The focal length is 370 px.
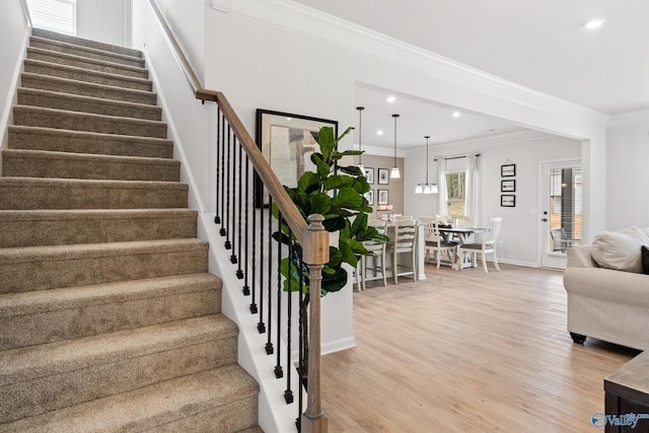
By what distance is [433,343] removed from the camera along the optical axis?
336 cm

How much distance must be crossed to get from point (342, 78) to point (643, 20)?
257cm

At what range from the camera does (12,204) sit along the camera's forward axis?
2143 mm

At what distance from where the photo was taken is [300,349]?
5.33ft

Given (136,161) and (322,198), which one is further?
(136,161)

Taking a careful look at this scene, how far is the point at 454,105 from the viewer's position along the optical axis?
415 cm

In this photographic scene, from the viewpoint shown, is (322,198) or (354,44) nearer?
(322,198)

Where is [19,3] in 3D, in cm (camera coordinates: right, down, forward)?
(-251, -175, 308)

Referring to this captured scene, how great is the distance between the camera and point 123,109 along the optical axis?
3242 mm

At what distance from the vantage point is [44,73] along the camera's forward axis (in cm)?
328

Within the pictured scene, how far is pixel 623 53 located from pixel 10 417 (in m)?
5.39

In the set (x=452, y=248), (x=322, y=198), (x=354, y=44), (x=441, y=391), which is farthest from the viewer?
(x=452, y=248)

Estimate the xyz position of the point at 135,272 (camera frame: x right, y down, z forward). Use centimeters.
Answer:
(-104, 31, 206)

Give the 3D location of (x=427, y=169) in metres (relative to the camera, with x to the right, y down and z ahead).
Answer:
(2.63, -1.19, 9.55)

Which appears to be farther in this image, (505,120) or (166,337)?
(505,120)

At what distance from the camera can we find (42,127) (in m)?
2.74

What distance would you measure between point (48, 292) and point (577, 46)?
4.66 m

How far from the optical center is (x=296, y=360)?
281 cm

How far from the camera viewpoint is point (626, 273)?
122 inches

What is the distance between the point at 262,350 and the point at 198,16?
2.32m

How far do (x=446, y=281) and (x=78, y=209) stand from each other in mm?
5274

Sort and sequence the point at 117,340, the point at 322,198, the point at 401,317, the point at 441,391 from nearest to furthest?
the point at 117,340 < the point at 322,198 < the point at 441,391 < the point at 401,317

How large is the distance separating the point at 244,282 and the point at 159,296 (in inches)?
17.2
